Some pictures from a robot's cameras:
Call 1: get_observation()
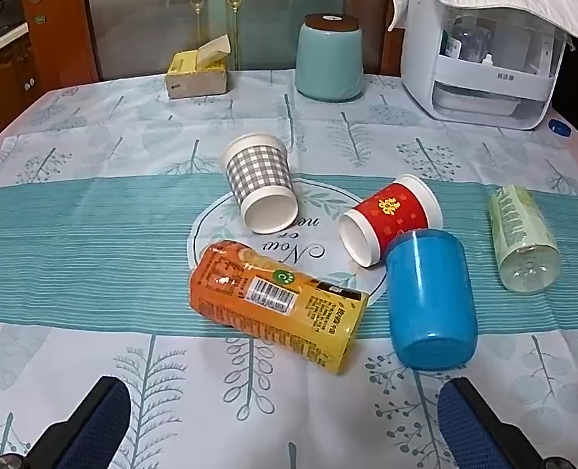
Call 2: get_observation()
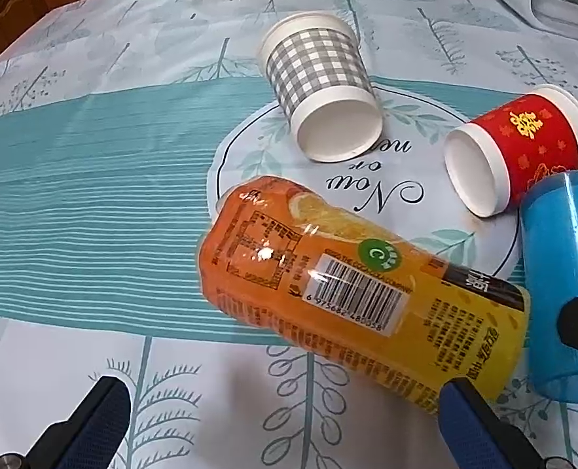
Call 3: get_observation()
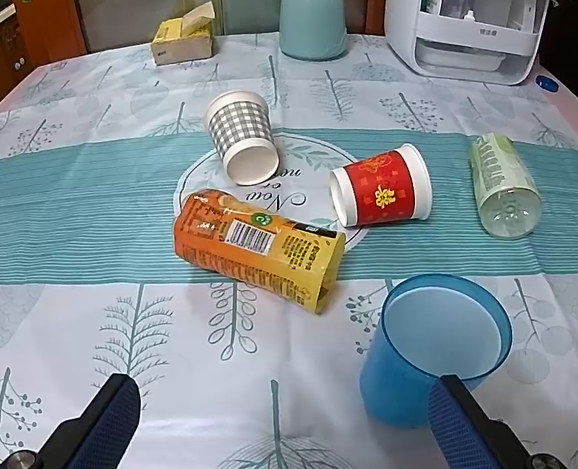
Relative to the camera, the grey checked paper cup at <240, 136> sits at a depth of 14.8 inches.
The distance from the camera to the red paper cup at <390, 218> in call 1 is 13.4 inches.
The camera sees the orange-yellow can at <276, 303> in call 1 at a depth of 10.6 inches.
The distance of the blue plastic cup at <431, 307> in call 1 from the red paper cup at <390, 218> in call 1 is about 3.7 inches.
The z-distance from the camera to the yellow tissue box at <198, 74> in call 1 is 24.6 inches.
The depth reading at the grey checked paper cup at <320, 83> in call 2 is 8.5 inches.
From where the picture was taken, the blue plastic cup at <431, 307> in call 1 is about 10.8 inches away.
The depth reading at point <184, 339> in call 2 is 7.4 inches.
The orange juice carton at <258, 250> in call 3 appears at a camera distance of 11.1 inches.
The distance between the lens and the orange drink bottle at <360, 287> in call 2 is 5.3 inches.
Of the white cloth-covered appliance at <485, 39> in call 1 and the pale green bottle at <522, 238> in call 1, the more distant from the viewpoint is the white cloth-covered appliance.
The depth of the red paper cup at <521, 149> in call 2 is 7.2 inches.
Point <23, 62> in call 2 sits 16.8 inches from the camera.
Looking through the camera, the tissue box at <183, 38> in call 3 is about 24.0 inches away.
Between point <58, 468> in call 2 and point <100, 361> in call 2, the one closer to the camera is point <58, 468> in call 2.
